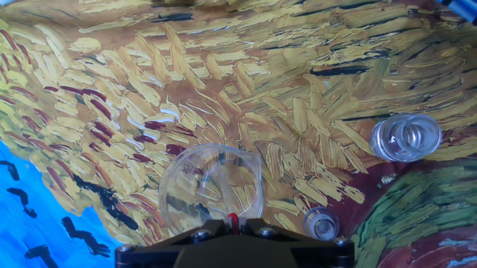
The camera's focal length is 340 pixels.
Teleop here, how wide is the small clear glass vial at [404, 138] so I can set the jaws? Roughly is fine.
around 4 centimetres
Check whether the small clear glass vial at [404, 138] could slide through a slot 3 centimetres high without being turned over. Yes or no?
no
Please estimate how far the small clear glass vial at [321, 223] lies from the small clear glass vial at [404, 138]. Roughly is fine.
around 13 centimetres
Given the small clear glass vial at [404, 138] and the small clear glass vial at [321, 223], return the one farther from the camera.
the small clear glass vial at [321, 223]
